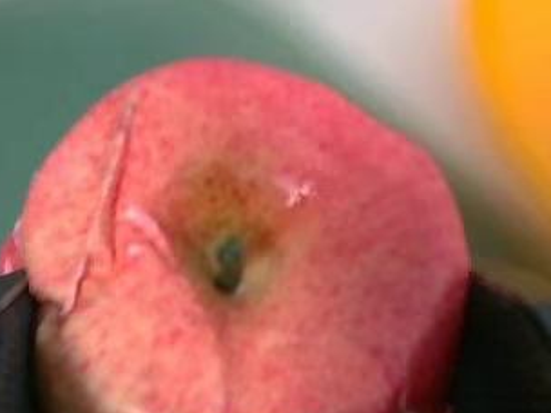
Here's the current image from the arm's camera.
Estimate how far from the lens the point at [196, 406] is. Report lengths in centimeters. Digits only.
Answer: 7.4
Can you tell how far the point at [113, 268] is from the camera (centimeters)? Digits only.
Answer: 8.2
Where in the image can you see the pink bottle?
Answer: no pink bottle in view
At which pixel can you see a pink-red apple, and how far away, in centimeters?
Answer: [240, 319], 8.2 centimeters
